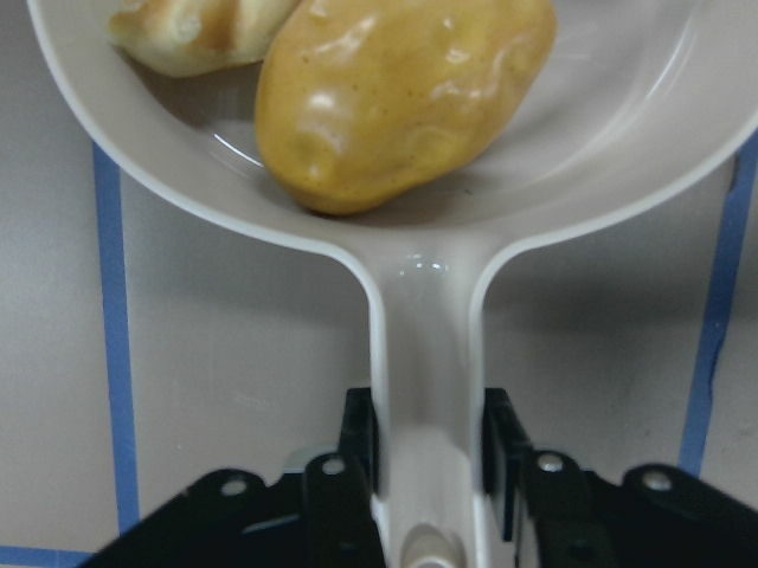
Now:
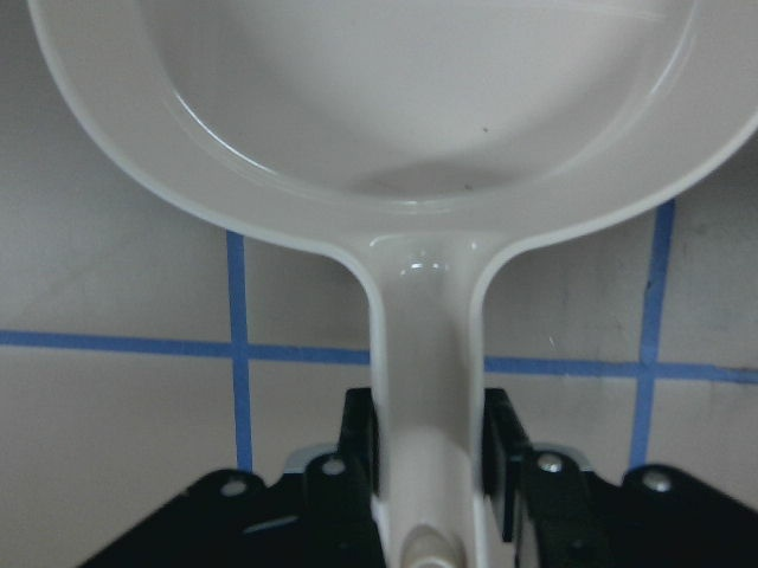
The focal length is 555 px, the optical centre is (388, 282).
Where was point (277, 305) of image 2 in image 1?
hidden
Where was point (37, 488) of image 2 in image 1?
out of view
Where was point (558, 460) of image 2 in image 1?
on the gripper
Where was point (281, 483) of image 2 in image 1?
on the gripper
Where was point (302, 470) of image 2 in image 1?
on the gripper
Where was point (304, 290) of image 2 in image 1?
hidden
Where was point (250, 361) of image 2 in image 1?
out of view
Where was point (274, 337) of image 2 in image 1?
hidden
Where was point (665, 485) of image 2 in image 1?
on the gripper
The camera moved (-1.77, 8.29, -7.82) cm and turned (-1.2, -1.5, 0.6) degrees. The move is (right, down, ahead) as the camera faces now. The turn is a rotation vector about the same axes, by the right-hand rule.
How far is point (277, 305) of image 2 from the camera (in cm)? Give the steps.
Same point in image 1: hidden, so can't triangulate
Depth: about 32.5 cm
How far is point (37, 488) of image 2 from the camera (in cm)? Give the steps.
Same point in image 1: out of view, so can't triangulate
Depth: about 36.2 cm
